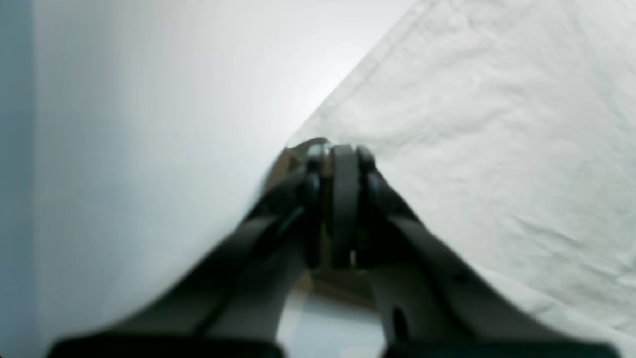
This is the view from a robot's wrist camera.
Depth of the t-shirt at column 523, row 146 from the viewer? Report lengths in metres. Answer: Approx. 0.234 meters.
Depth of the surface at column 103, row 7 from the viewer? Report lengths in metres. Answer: Approx. 0.196 meters.
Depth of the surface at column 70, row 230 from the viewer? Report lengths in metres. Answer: Approx. 0.172 meters.
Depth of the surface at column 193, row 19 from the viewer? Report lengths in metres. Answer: Approx. 0.205 meters.
